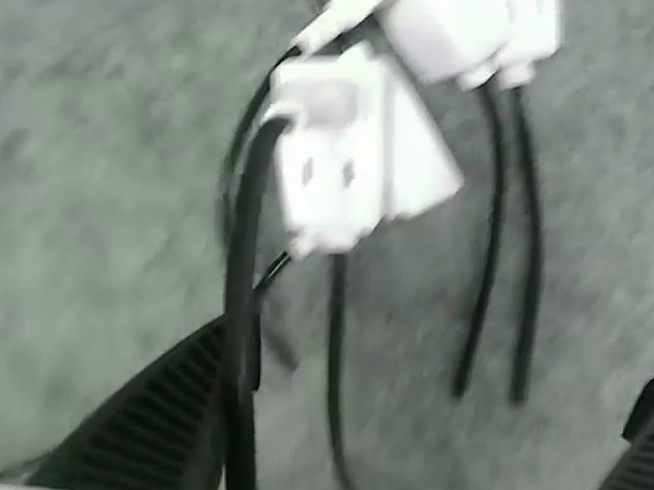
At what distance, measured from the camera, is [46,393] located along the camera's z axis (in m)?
0.182

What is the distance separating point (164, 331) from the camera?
0.624ft

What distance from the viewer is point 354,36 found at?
0.638ft

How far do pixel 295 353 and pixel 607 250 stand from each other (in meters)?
0.138

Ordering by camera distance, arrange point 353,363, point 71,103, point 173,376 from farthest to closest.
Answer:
point 353,363 → point 71,103 → point 173,376

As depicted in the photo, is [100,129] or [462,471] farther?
[462,471]

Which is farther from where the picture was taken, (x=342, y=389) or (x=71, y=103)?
(x=342, y=389)

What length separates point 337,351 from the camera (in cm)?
21.1

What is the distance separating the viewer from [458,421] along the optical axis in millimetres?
231

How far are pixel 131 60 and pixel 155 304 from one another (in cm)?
7.9

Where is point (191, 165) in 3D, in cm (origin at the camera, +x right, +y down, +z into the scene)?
(-4.5, -2.6, 18.5)

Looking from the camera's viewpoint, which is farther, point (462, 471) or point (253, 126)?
point (462, 471)

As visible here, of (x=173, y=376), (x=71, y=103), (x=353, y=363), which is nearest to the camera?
(x=173, y=376)

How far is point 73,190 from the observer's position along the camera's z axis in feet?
0.573

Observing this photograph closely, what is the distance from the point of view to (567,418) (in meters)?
0.246

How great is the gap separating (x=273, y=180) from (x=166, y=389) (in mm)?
107

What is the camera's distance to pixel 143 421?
0.300 feet

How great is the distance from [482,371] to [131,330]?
13.6 centimetres

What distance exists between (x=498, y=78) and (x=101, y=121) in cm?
13.2

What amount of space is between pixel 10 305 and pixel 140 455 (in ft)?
0.376

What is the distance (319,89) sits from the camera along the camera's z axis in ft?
0.543

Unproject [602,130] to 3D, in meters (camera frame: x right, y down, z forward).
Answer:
(0.111, -0.046, 0.230)

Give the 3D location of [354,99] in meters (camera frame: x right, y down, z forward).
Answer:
(0.008, -0.044, 0.169)
